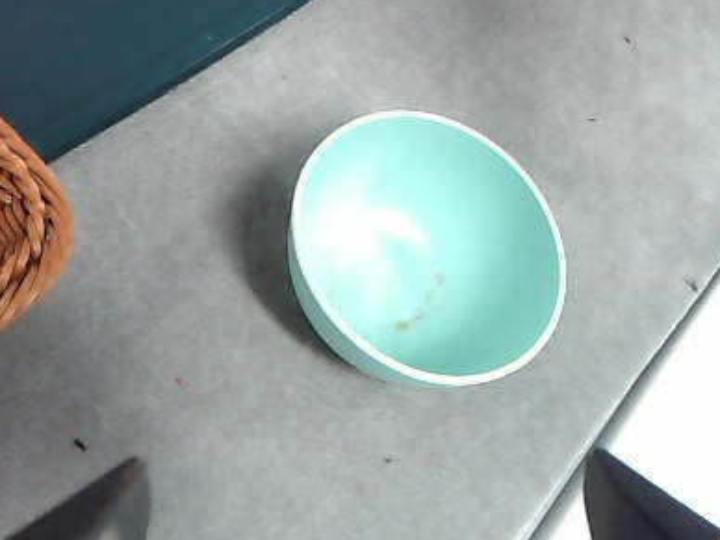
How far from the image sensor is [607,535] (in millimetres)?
109

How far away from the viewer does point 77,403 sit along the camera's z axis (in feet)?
1.042

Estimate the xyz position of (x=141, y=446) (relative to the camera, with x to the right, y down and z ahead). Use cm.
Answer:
(-8.2, 6.7, 32.0)

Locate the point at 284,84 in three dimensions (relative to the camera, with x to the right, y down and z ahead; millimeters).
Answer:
(-37, -90, 411)

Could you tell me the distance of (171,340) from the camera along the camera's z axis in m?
0.340

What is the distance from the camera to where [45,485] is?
11.94 inches

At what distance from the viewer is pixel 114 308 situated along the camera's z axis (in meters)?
0.337

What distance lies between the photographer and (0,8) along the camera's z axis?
14.45 inches

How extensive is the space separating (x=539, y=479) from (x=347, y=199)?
15.4 cm

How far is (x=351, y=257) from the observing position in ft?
1.272

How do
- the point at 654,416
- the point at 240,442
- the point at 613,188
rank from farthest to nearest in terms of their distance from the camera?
the point at 613,188, the point at 654,416, the point at 240,442

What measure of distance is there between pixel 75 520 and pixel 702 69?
0.520 m

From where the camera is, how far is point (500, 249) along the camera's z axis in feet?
1.257

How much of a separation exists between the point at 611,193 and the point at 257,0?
21.3cm

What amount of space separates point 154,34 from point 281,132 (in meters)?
0.072

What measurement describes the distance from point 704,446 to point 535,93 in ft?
0.677

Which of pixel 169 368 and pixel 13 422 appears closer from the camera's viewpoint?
pixel 13 422

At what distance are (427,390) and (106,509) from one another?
0.913 ft

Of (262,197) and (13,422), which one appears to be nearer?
(13,422)

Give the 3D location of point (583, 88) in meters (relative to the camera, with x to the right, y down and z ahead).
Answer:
(0.129, -0.105, 0.485)

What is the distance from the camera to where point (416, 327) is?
14.99 inches

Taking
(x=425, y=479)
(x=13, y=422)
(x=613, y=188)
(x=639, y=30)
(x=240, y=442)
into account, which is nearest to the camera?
(x=13, y=422)

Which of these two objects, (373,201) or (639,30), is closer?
(373,201)
